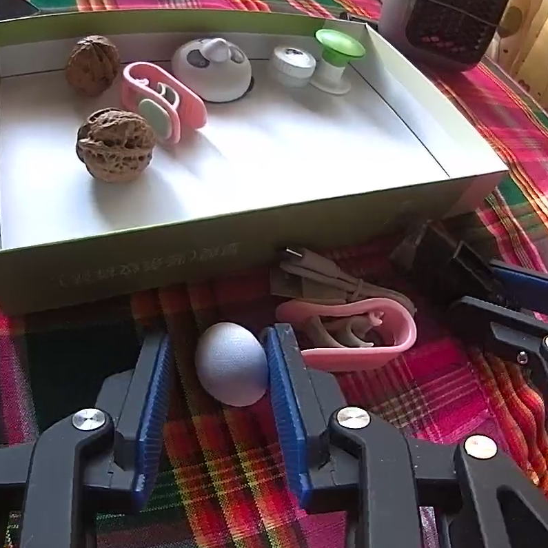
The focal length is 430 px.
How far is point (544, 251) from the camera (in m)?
0.209
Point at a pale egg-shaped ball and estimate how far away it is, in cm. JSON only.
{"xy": [231, 362], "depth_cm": 11.5}
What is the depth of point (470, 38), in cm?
30.1
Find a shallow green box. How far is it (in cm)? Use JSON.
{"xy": [211, 254], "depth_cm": 13.7}
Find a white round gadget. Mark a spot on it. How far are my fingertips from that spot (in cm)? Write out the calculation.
Where the fingertips would meet: at (217, 340), depth ≈ 13.1 cm
White round gadget: at (211, 69), depth ≈ 20.8 cm
Ahead = object depth − fingertip depth = 20.8 − 13.1 = 7.7 cm
Right of the fingertips ≈ -0.3 cm
Down from the fingertips ≈ -11.7 cm
Total distance = √(ahead² + right² + down²) = √(7.7² + (-0.3)² + (-11.7)²) = 14.0 cm
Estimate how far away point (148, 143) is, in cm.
16.1
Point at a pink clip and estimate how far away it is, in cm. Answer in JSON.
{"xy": [160, 98], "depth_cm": 18.1}
